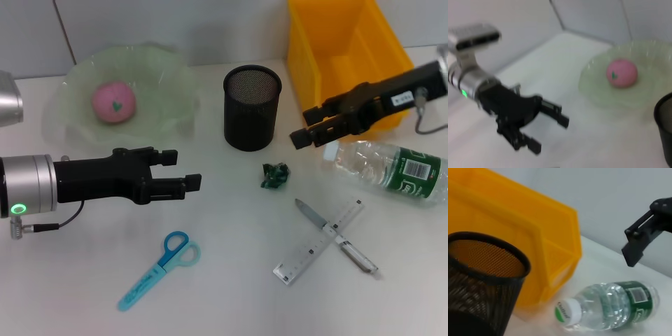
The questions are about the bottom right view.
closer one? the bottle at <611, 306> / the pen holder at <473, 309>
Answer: The pen holder.
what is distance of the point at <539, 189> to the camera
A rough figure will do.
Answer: ~33 in.
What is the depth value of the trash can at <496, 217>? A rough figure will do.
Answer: ~16 in.
